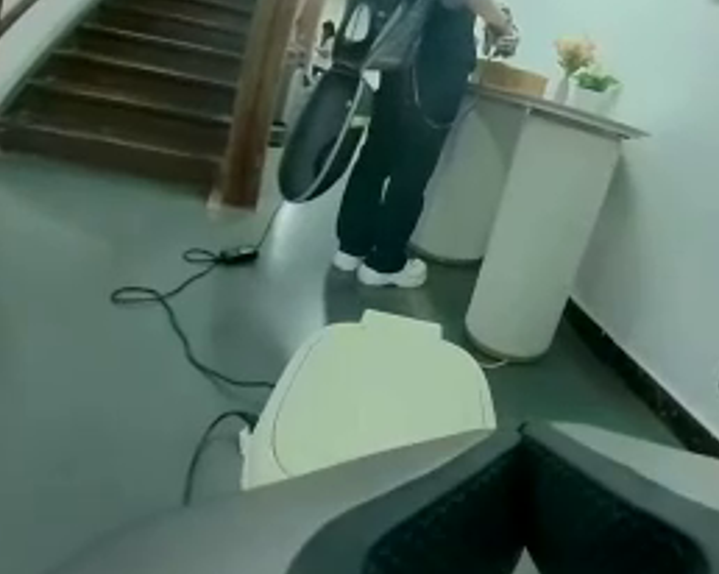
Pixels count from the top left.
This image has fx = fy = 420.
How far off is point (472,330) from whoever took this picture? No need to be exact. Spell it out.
one hundred thirty-two centimetres
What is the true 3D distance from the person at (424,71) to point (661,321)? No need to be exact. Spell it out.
one hundred eight centimetres
